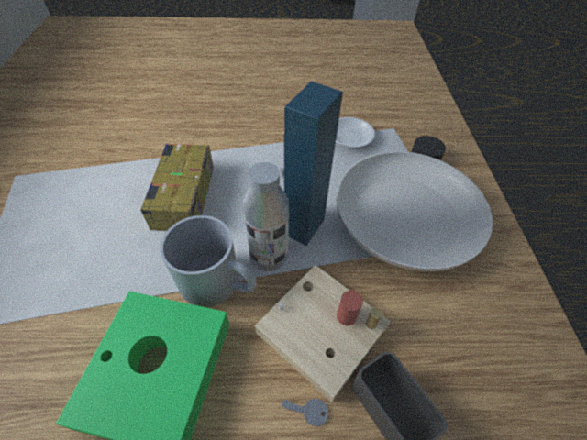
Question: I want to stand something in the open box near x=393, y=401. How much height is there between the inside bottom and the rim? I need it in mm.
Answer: 38 millimetres.

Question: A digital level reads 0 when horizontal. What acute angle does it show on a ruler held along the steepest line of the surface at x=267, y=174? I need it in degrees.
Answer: 0 degrees.

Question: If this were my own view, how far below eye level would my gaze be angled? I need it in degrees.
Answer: 52 degrees.

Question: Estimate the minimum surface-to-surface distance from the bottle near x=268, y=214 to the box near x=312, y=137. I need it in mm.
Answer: 12 millimetres.

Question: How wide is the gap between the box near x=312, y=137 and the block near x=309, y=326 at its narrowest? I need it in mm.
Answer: 40 millimetres.

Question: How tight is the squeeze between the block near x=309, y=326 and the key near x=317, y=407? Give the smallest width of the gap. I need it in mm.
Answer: 6 millimetres.

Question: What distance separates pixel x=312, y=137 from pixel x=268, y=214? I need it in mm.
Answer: 88 millimetres.

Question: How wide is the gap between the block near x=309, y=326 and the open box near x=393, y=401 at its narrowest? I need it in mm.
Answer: 5 millimetres.

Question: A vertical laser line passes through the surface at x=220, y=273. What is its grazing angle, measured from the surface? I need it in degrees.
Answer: 1 degree.

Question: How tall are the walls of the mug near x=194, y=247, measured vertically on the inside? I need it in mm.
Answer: 75 millimetres.

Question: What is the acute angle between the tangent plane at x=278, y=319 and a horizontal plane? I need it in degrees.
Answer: 0 degrees.

